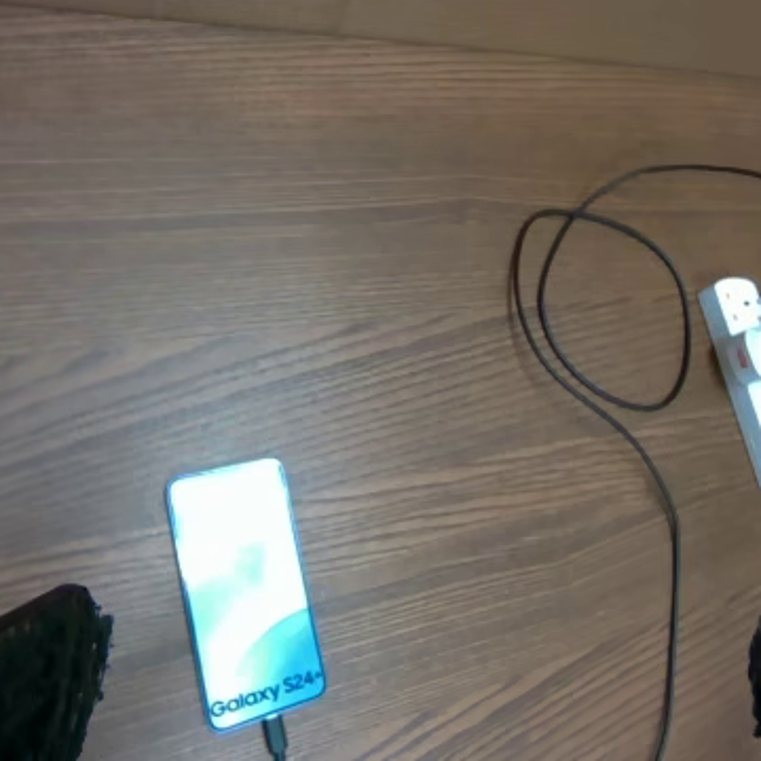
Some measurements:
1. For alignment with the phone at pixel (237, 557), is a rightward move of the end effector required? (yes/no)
No.
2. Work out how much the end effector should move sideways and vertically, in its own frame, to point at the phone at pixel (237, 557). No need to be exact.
13 cm left and 23 cm down.
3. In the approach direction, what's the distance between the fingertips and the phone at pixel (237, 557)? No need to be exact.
28 cm.
